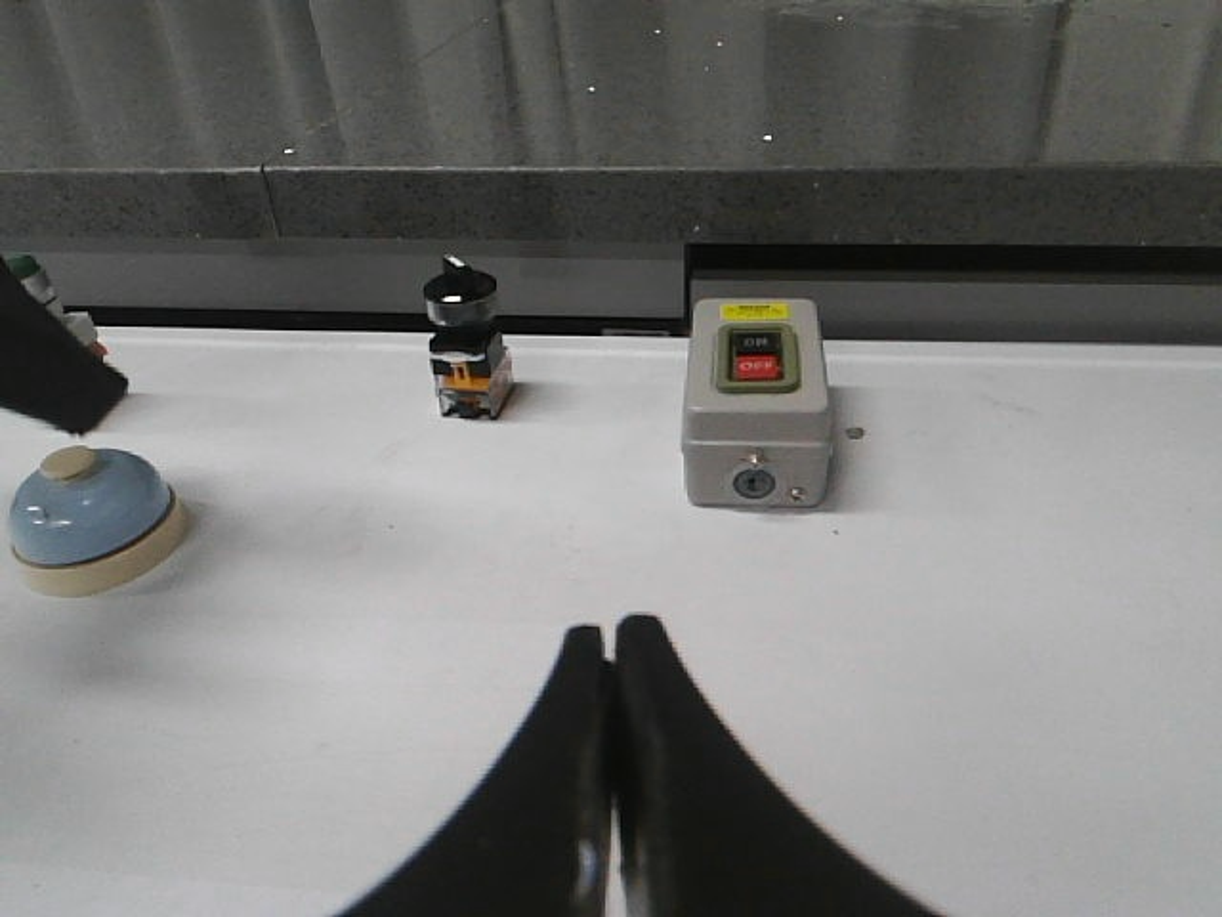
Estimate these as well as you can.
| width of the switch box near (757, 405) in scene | 6 centimeters |
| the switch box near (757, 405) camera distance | 36 centimeters |
